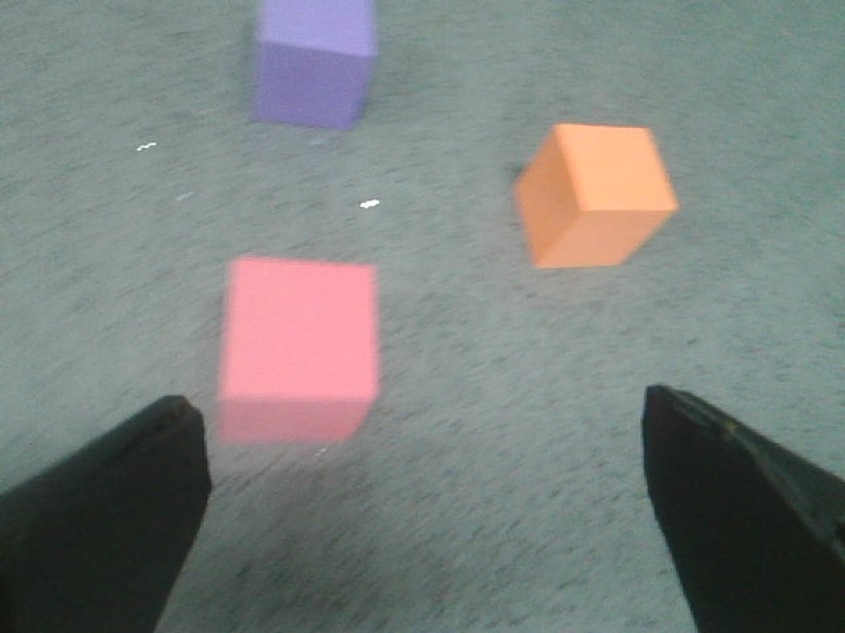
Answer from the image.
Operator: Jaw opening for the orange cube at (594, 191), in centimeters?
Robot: 9.3 cm.
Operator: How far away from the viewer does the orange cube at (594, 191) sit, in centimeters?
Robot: 35.4 cm.
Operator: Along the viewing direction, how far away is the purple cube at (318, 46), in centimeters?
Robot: 34.5 cm.
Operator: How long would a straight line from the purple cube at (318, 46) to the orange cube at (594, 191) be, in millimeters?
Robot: 167 mm.
